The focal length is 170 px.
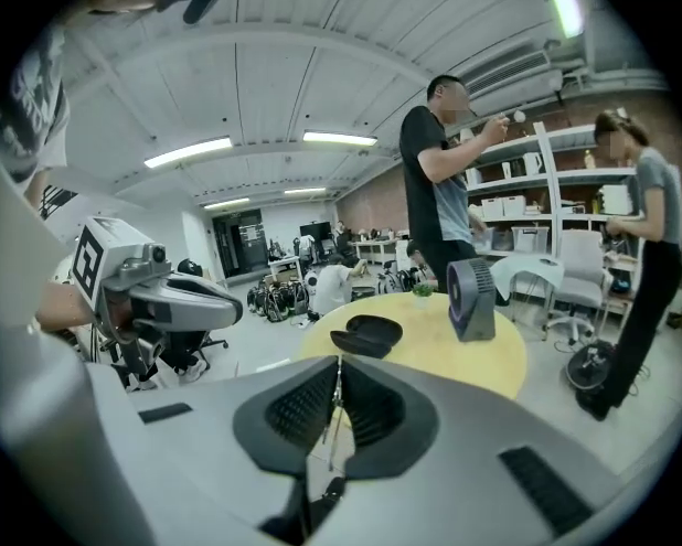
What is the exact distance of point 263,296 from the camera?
233.2 cm

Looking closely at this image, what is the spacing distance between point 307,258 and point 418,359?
14.864ft

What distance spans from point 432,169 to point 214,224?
6.059 metres

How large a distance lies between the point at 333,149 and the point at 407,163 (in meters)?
2.833

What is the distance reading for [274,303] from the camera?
2.159 m

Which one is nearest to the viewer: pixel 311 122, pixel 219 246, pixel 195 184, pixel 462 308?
pixel 462 308

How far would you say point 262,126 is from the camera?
1.813m

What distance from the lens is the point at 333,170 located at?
13.589 feet

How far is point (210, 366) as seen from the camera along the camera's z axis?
1.321m

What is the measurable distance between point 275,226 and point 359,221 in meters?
2.690

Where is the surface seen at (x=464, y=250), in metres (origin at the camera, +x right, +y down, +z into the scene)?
(0.546, -0.097, 0.638)

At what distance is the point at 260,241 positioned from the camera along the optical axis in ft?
15.986

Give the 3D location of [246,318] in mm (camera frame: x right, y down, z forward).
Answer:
(-1538, 743, 2450)

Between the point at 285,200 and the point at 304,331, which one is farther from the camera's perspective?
the point at 285,200

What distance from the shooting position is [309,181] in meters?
4.548

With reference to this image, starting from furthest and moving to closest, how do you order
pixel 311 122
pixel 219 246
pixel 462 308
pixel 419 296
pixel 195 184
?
pixel 219 246, pixel 195 184, pixel 311 122, pixel 419 296, pixel 462 308

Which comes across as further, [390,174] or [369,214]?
[369,214]

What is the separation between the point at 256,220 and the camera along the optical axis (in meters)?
4.754

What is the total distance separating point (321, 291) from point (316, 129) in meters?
2.602

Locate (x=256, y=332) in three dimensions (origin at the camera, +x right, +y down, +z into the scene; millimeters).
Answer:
(-1108, 787, 1980)

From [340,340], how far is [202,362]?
188.1 cm

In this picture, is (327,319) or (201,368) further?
(201,368)

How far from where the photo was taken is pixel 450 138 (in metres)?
1.983
